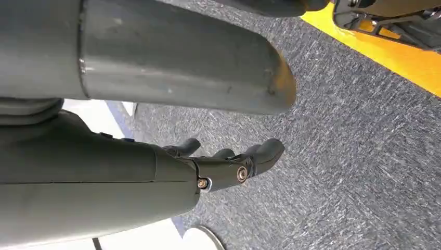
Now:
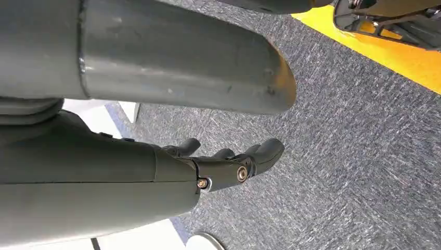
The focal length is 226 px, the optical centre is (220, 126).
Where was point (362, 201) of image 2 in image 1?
[355, 198]
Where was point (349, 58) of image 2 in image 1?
[347, 56]
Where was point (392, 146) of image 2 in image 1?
[386, 145]
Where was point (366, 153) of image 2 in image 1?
[361, 151]
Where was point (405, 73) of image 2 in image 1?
[402, 73]
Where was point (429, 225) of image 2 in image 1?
[419, 222]
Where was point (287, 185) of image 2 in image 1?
[283, 180]
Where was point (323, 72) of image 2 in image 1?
[321, 69]
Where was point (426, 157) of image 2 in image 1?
[419, 155]
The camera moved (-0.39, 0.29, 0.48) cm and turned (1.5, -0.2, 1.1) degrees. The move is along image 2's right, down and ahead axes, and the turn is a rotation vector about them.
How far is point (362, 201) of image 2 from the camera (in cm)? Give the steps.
Match in image 1: (355, 198)
Lens distortion: small
Without the rotation = (355, 198) rotated by (-1.5, 0.2, -1.1) degrees = (359, 202)
Disparity in x = 359 − 362 = -3 px, too small to triangulate
Estimated depth ≈ 53.2 cm
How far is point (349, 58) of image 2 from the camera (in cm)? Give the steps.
Match in image 1: (347, 56)
Lens distortion: small
Without the rotation = (347, 56) rotated by (-1.5, 0.2, -1.1) degrees = (346, 60)
Disparity in x = 346 − 349 = -3 px, too small to triangulate
Estimated depth ≈ 50.1 cm
